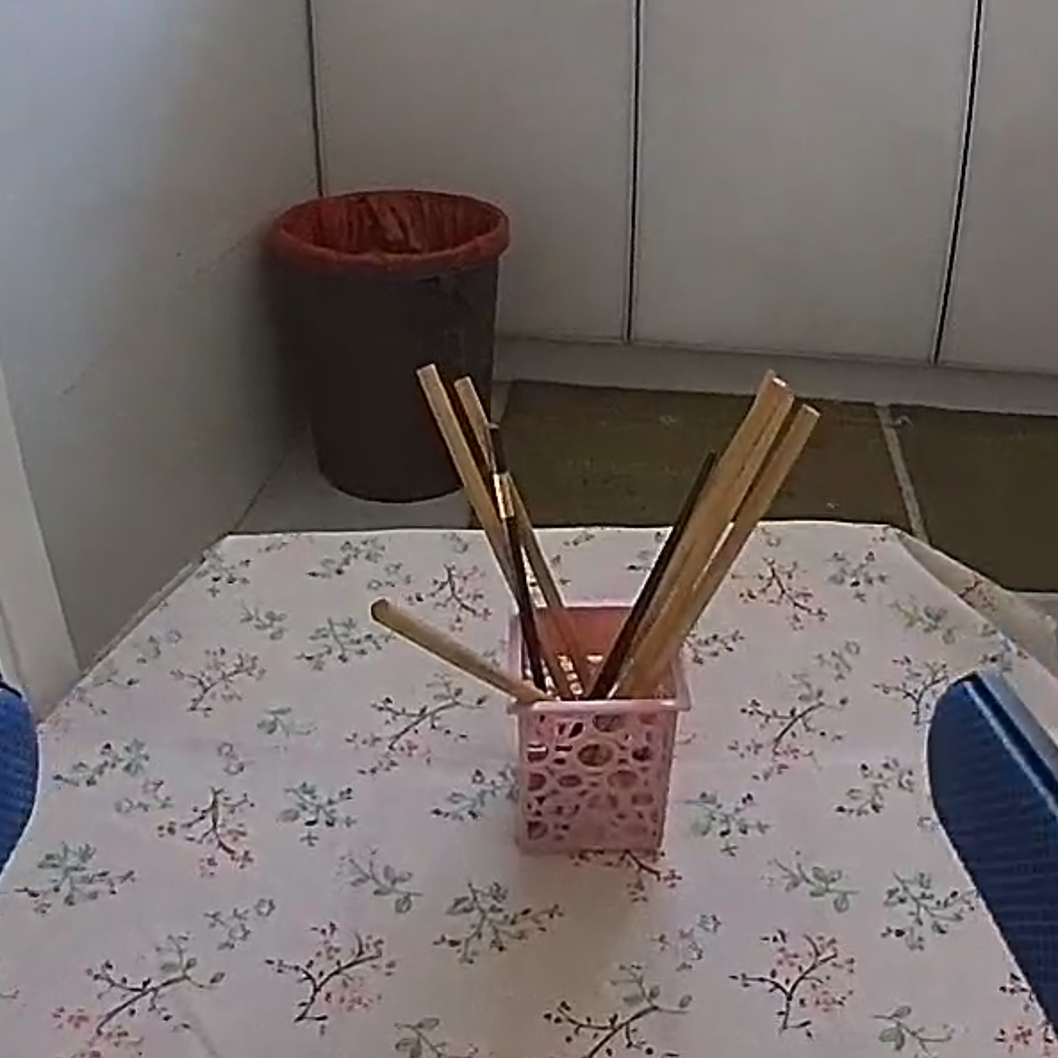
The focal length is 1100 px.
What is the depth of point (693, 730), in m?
0.55
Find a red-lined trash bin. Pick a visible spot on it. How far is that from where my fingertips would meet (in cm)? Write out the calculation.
Where the fingertips would meet: pixel (486, 671), depth ≈ 13.1 cm
Red-lined trash bin: pixel (384, 275), depth ≈ 108.8 cm
Ahead = object depth − fingertip depth = 108.8 − 13.1 = 95.7 cm
Right of the fingertips ≈ -10.3 cm
Down from the fingertips ≈ -14.3 cm
Total distance = √(ahead² + right² + down²) = √(95.7² + (-10.3)² + (-14.3)²) = 97.3 cm
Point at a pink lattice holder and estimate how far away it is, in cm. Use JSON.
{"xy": [593, 759], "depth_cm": 45.5}
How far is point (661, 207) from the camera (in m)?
1.30
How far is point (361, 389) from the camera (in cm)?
117.2
